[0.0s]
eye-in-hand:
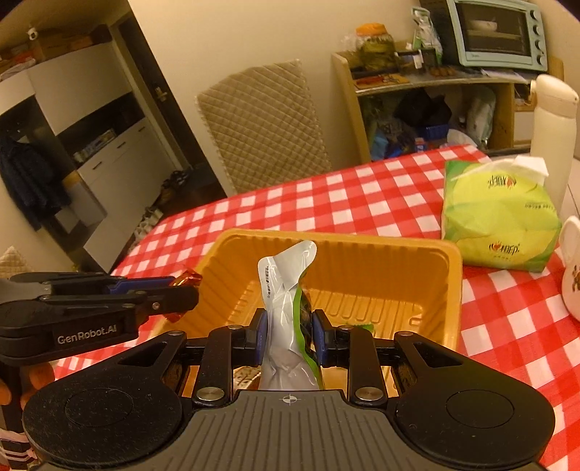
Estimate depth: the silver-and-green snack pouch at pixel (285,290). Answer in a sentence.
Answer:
The distance from the camera to the silver-and-green snack pouch at pixel (285,290) is 13.8 centimetres.
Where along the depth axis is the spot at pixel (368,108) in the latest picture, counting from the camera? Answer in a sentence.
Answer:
The depth at the spot at pixel (368,108) in the latest picture is 98.9 centimetres.
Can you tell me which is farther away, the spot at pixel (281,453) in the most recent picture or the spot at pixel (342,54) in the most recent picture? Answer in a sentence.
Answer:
Between the spot at pixel (342,54) in the most recent picture and the spot at pixel (281,453) in the most recent picture, the one that lies farther from the camera is the spot at pixel (342,54) in the most recent picture.
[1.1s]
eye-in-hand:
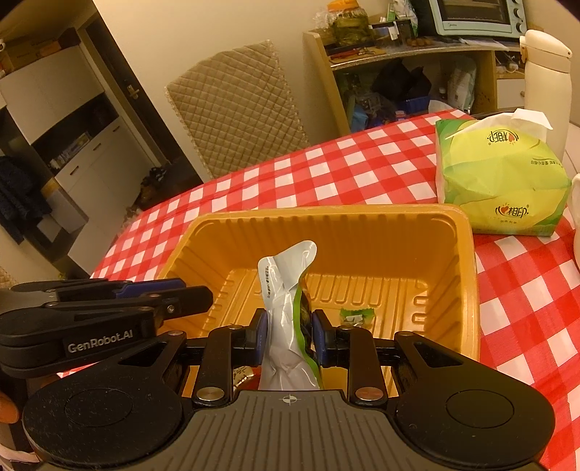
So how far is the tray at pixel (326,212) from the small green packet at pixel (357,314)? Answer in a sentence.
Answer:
The Euclidean distance from the tray at pixel (326,212) to the small green packet at pixel (357,314) measures 8.7 centimetres.
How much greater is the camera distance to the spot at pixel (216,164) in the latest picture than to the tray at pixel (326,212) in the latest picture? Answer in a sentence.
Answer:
From the viewpoint, the spot at pixel (216,164) in the latest picture is farther than the tray at pixel (326,212) in the latest picture by approximately 80.0 centimetres.
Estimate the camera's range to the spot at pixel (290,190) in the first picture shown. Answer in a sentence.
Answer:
The depth of the spot at pixel (290,190) in the first picture shown is 47.8 centimetres.
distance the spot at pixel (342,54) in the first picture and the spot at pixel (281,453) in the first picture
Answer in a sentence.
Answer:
The actual distance between the spot at pixel (342,54) in the first picture and the spot at pixel (281,453) in the first picture is close to 117.1 centimetres.
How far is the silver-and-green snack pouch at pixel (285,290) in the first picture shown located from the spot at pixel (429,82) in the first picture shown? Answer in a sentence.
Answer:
The distance from the silver-and-green snack pouch at pixel (285,290) in the first picture shown to the spot at pixel (429,82) in the first picture shown is 83.7 centimetres.
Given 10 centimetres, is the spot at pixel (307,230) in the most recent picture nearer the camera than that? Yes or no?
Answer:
no
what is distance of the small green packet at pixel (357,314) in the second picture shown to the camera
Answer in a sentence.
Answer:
The z-distance from the camera to the small green packet at pixel (357,314) in the second picture shown is 20.7 centimetres.
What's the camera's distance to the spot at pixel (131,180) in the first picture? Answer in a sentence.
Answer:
The z-distance from the camera to the spot at pixel (131,180) in the first picture is 221.0 centimetres.
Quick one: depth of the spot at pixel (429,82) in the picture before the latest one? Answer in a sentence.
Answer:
The image puts the spot at pixel (429,82) in the picture before the latest one at a depth of 62.4 centimetres.
